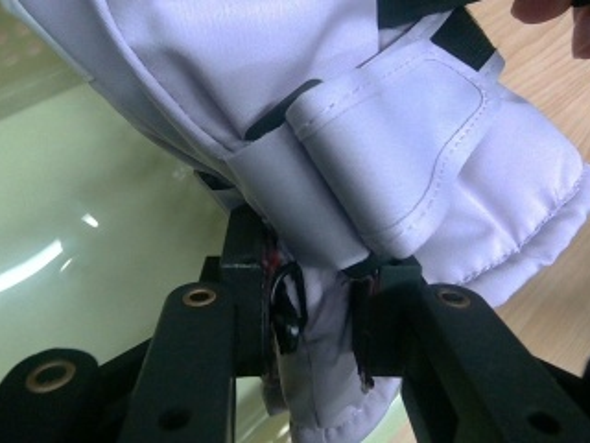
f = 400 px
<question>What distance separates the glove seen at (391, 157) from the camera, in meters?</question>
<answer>roughly 0.087 meters</answer>
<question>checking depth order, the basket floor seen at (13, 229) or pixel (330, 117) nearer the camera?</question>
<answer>pixel (330, 117)</answer>
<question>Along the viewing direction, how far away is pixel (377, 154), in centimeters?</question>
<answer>roughly 8.4 centimeters</answer>
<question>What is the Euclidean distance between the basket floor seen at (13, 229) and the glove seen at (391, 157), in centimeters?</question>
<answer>roughly 22.6 centimeters</answer>
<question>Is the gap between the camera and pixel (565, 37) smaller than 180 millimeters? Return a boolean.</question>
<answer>false</answer>
